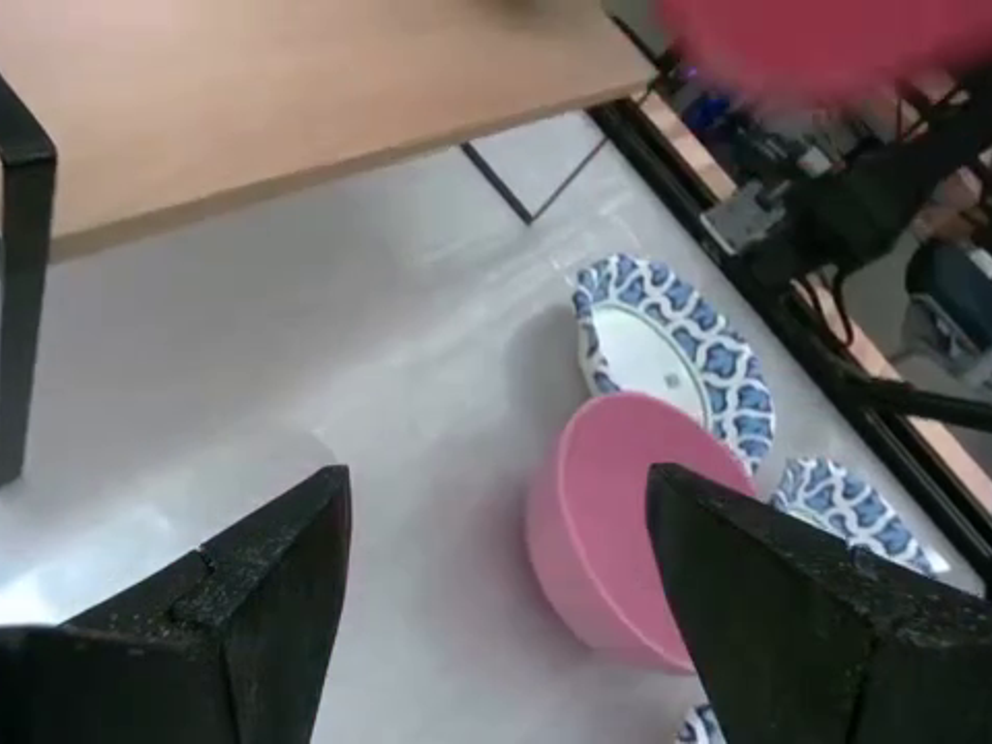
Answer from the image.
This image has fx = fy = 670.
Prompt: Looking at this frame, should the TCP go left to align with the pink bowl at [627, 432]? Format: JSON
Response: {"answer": false}

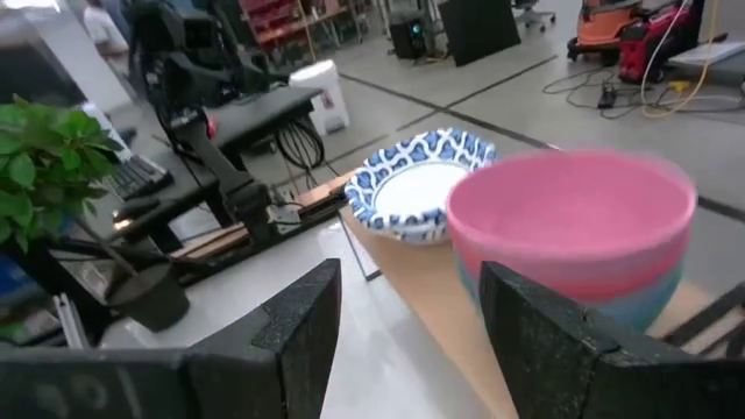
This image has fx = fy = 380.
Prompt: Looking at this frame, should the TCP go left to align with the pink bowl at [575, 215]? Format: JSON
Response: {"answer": false}

